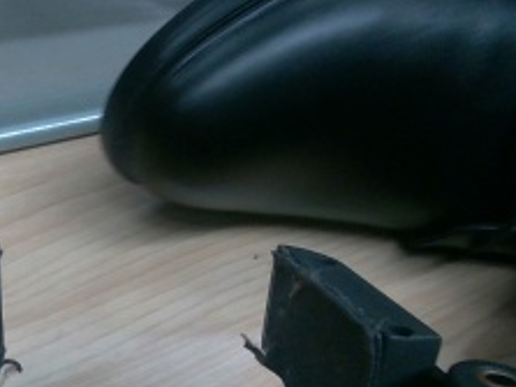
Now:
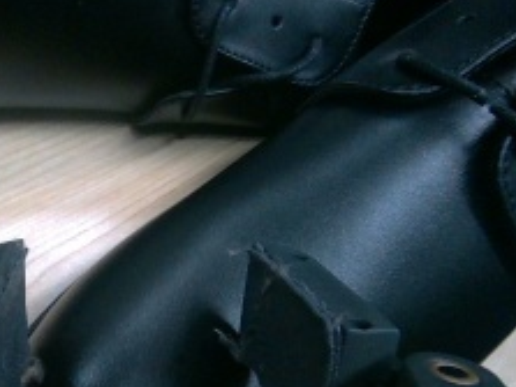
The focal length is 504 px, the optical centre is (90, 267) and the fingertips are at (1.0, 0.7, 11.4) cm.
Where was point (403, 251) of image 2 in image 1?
out of view
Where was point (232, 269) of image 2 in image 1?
out of view
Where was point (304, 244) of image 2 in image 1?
out of view
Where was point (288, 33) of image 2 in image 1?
out of view
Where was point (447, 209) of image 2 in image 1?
out of view
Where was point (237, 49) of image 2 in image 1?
out of view
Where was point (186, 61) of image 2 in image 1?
[491, 196]
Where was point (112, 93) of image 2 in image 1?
[389, 213]
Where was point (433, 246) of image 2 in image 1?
out of view
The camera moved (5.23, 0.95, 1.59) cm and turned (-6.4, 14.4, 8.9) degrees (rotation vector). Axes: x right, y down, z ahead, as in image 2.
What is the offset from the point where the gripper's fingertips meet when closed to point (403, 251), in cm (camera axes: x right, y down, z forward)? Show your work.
In image 1: out of view, so can't triangulate
Depth ≈ 10.9 cm
Right of the camera = (x − centre x) × depth ÷ focal length = (403 − 90) × 10.9 ÷ 504 = 6.8 cm
Down from the camera = (y − centre y) × depth ÷ focal length = (251 − 267) × 10.9 ÷ 504 = -0.3 cm
From the fingertips = (right, down, depth) − fingertips = (6.8, -0.3, 10.9) − (1.0, 0.7, 11.4) = (5.8, -1.0, -0.5) cm
Between the fingers? no
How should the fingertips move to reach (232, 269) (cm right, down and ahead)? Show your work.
In image 1: out of view, so can't triangulate
Depth ≈ 11.1 cm
Right of the camera = (x − centre x) × depth ÷ focal length = (232 − 90) × 11.1 ÷ 504 = 3.1 cm
Down from the camera = (y − centre y) × depth ÷ focal length = (269 − 267) × 11.1 ÷ 504 = 0.0 cm
From the fingertips = (right, down, depth) − fingertips = (3.1, 0.0, 11.1) − (1.0, 0.7, 11.4) = (2.1, -0.7, -0.3) cm
Between the fingers? maybe
